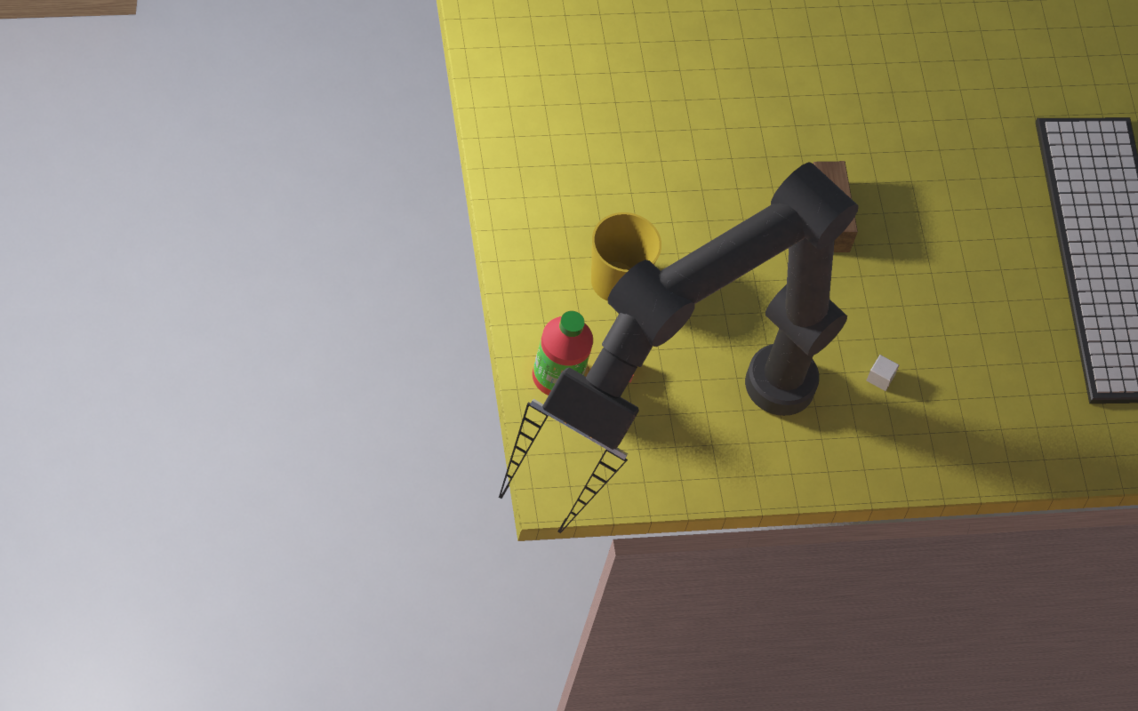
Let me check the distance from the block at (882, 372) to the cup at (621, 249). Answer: 0.37 m
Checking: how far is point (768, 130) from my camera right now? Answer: 5.23 m
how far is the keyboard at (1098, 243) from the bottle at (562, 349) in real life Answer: 0.78 m
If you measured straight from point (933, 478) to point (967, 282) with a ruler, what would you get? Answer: 0.30 m
